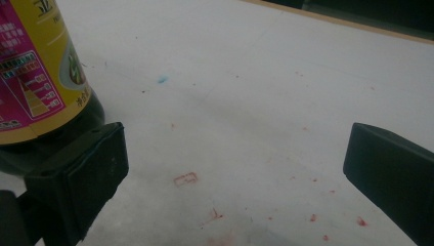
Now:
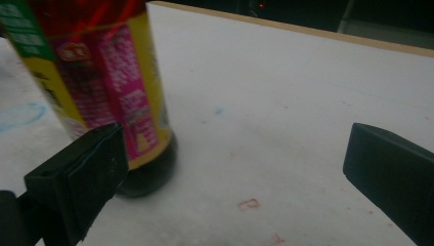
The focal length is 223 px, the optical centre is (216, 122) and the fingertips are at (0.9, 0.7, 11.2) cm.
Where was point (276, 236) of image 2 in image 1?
[214, 211]
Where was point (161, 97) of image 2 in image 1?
[63, 46]
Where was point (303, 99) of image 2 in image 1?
[256, 69]
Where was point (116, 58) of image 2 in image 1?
out of view
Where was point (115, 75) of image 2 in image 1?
out of view
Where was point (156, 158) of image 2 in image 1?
[62, 126]
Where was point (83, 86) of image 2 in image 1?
out of view
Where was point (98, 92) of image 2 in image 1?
out of view
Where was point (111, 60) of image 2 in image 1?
out of view
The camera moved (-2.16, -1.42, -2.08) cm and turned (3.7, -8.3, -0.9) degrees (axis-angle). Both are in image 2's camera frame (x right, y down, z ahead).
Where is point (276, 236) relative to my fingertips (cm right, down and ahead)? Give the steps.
In image 1: (214, 211)
Lens distortion: small
Without the rotation = (214, 211) rotated by (-3.7, 8.3, 0.9) degrees = (245, 229)
Parallax in x = 245 - 276 = -31 px
Pixels from centre = 245 - 216 = 29 px
Depth = (focal length * move right - pixels from centre * move ahead) / parallax = (223 * (-2.16) - 29 * (-2.08)) / (-31) = (-481.68 - (-60.32)) / (-31) = -421.36 / (-31) = 13.6 cm
Right of the camera = (x - centre x) * depth / focal length = (276 - 216) * 13.6 / 223 = 3.7 cm
Down from the camera = (y - centre y) * depth / focal length = (236 - 122) * 13.6 / 223 = 7.0 cm
From the fingertips = (right, down, depth) - fingertips = (3.7, 7.0, 13.6) - (0.9, 0.7, 11.2) = (2.8, 6.3, 2.4) cm
Between the fingers? no
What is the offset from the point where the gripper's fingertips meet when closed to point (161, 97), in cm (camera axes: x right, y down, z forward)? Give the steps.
In image 1: (63, 46)
Lens distortion: small
Without the rotation = (63, 46) rotated by (-3.7, 8.3, 0.9) degrees = (110, 65)
Parallax in x = 110 - 161 = -51 px
Pixels from centre = 110 - 216 = -106 px
Depth = (focal length * move right - pixels from centre * move ahead) / parallax = (223 * (-2.16) - (-106) * (-2.08)) / (-51) = (-481.68 - 220.48) / (-51) = -702.16 / (-51) = 13.8 cm
Right of the camera = (x - centre x) * depth / focal length = (161 - 216) * 13.8 / 223 = -3.4 cm
Down from the camera = (y - centre y) * depth / focal length = (97 - 122) * 13.8 / 223 = -1.5 cm
From the fingertips = (right, down, depth) - fingertips = (-3.4, -1.5, 13.8) - (0.9, 0.7, 11.2) = (-4.3, -2.2, 2.6) cm
Between the fingers? no
